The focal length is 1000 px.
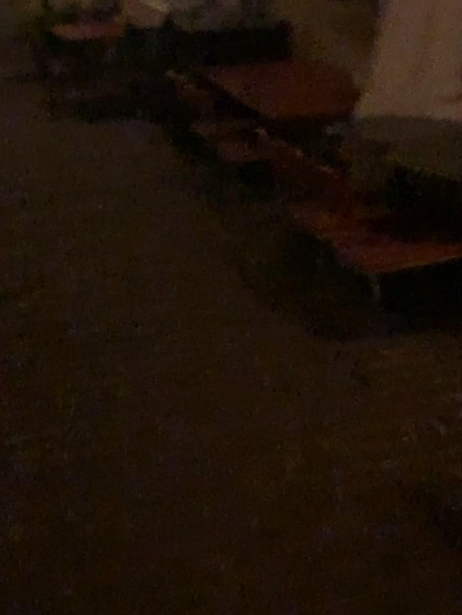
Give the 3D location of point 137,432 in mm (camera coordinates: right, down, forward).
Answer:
(-303, 403, 3264)

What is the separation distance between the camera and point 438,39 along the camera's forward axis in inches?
170

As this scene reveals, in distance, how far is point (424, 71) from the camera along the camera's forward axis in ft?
14.4

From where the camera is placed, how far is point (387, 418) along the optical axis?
3.29m

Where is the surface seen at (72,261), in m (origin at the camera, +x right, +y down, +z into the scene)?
(-0.78, -0.23, 4.91)

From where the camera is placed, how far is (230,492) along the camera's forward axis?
291 cm

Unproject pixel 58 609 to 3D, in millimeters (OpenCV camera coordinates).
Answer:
(-410, 713, 2428)

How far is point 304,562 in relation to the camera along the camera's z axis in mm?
2579

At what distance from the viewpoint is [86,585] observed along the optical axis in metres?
2.52

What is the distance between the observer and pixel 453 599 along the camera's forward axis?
2.40 metres

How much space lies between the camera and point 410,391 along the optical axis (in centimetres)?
347

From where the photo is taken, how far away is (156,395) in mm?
3522
